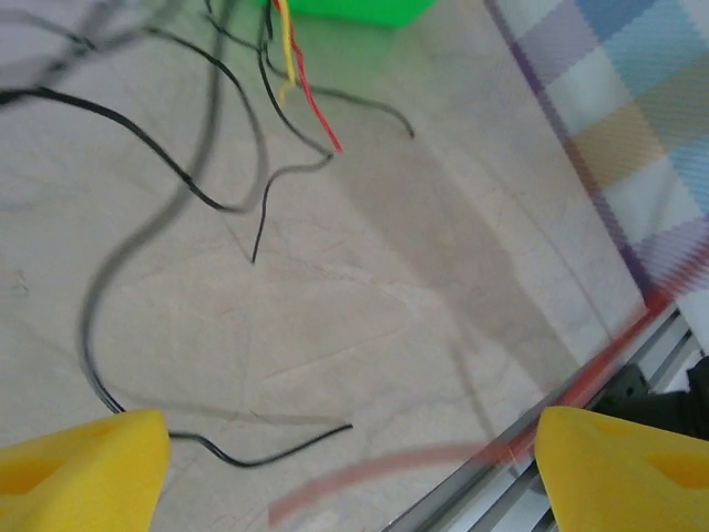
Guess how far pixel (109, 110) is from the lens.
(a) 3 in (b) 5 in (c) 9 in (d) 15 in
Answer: c
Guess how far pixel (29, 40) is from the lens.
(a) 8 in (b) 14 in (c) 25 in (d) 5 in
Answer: a
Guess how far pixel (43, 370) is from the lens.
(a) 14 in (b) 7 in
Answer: b
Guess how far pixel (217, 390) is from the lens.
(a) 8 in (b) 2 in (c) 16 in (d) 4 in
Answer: a
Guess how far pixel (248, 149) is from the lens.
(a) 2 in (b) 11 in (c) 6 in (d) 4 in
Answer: b
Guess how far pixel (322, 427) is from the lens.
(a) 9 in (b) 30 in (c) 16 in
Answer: a
